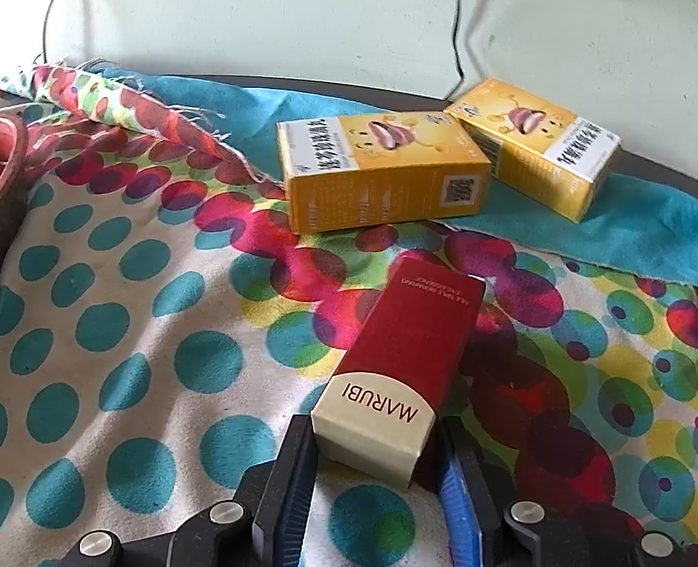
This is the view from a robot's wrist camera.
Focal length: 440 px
Please tell me the depth of the point at [72, 103] as seen from the camera. [inches]
11.3
Which has the lower depth value, the point at [687, 95] or the point at [311, 41]?
point at [687, 95]
Along the viewing direction, how far away is the point at [113, 514] in inches?
4.2
Checking: how far is the point at [35, 447] from my camera right now in inches?
4.7
Which is closest to the camera between the point at [397, 520] and the point at [291, 488]?
point at [291, 488]
Checking: how far is the point at [291, 488] from the point at [35, 447] in inches?
4.1
